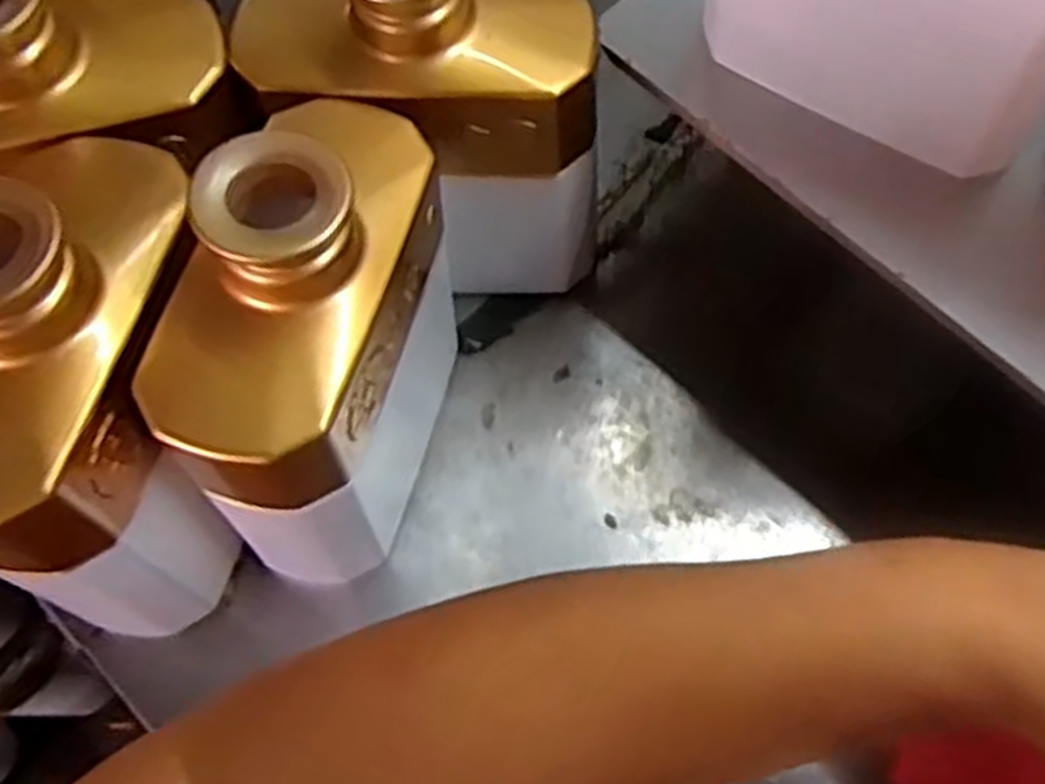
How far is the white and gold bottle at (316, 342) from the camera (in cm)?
31.8
